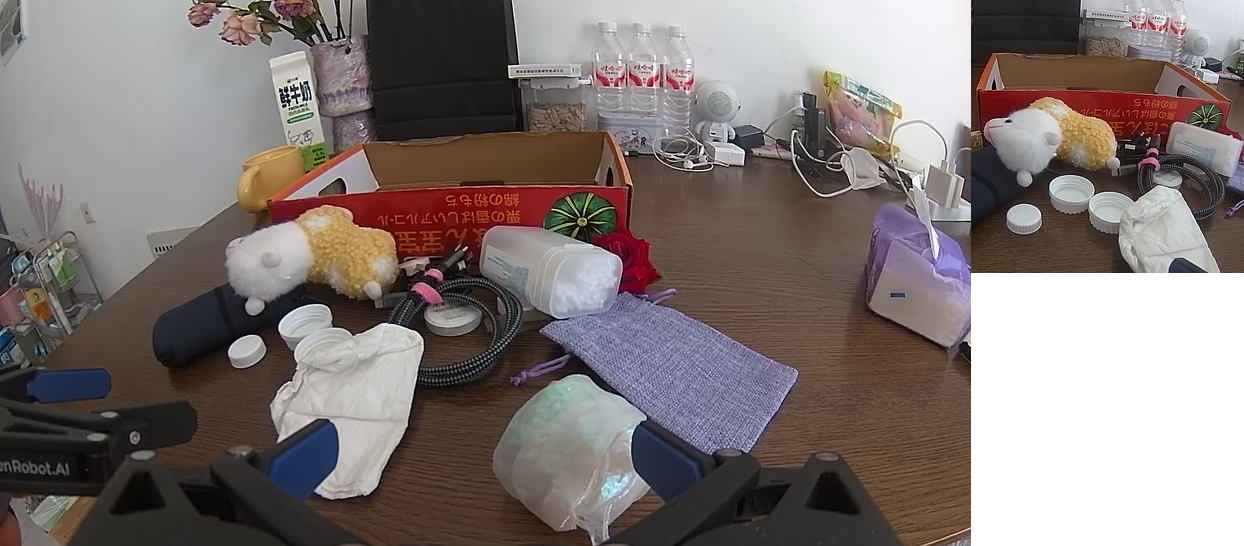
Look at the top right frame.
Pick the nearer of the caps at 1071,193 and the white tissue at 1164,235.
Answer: white tissue
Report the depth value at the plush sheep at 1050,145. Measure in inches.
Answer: 10.4
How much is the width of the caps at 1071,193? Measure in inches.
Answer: 1.6
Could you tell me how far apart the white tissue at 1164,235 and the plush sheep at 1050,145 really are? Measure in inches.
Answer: 4.7
